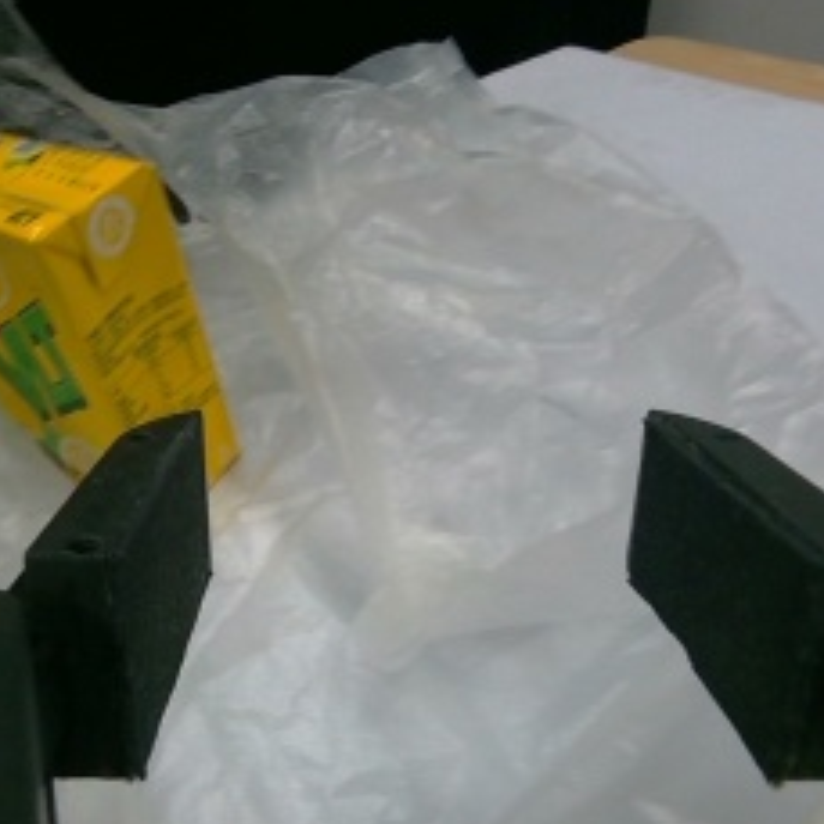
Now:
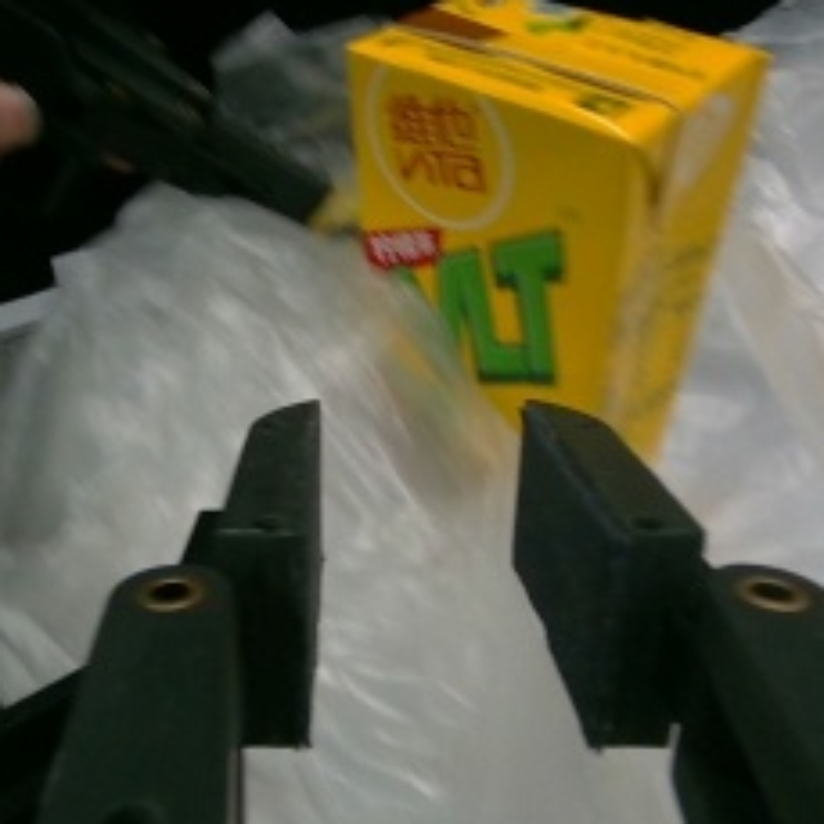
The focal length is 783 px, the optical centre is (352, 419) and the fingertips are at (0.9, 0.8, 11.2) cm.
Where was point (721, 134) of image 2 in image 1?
[131, 219]
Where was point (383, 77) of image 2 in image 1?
out of view
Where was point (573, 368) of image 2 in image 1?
[91, 393]
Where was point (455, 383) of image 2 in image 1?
[50, 418]
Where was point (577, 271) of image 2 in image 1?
[59, 325]
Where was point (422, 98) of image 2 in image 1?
out of view
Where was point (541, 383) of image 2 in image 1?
[82, 407]
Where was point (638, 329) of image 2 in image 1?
[139, 355]
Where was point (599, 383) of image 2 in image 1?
[109, 400]
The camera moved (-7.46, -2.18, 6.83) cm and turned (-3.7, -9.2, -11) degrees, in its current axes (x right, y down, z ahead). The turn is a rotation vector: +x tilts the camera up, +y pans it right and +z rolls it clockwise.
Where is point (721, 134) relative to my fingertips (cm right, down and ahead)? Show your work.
Same point in image 1: (131, 219)
Lens distortion: small
Without the rotation = (131, 219) rotated by (3.7, 9.2, 11) degrees = (304, 144)
Parallax in x = 304 − 721 = -417 px
Pixels from centre = 304 − 352 = -48 px
Depth = (focal length × move right − pixels from centre × move ahead) ÷ parallax = (783 × (-7.46) − (-48) × 6.83) ÷ (-417) = (-5841.18 − (-327.84)) ÷ (-417) = -5513.34 ÷ (-417) = 13.2 cm
Right of the camera = (x − centre x) × depth ÷ focal length = (721 − 352) × 13.2 ÷ 783 = 6.2 cm
Down from the camera = (y − centre y) × depth ÷ focal length = (134 − 419) × 13.2 ÷ 783 = -4.8 cm
From the fingertips = (right, down, depth) − fingertips = (6.2, -4.8, 13.2) − (0.9, 0.8, 11.2) = (5.3, -5.6, 2.0) cm
Between the fingers? no
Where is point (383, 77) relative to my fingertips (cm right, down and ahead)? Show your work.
Same point in image 1: out of view, so can't triangulate
Depth ≈ 14.3 cm
Right of the camera = (x − centre x) × depth ÷ focal length = (383 − 352) × 14.3 ÷ 783 = 0.6 cm
Down from the camera = (y − centre y) × depth ÷ focal length = (77 − 419) × 14.3 ÷ 783 = -6.2 cm
From the fingertips = (right, down, depth) − fingertips = (0.6, -6.2, 14.3) − (0.9, 0.8, 11.2) = (-0.3, -7.0, 3.1) cm
Between the fingers? no
